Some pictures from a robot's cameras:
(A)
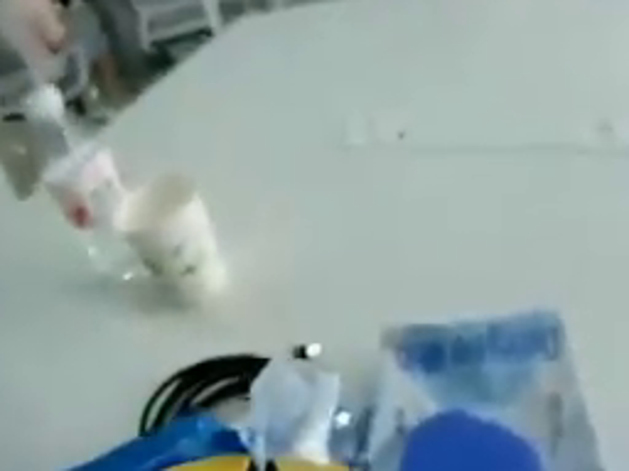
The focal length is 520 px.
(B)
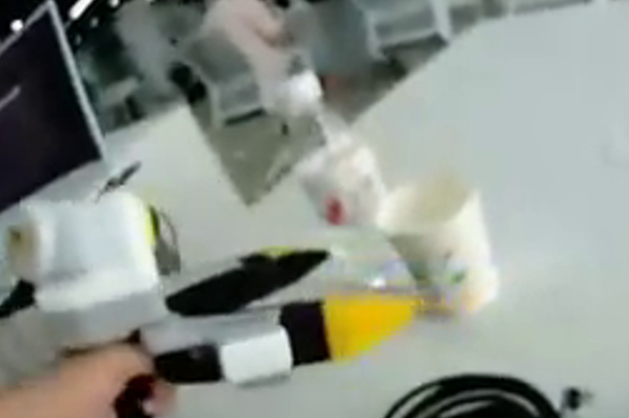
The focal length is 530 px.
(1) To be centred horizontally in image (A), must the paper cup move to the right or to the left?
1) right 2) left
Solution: 1
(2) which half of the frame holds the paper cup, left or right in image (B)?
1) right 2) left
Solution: 1
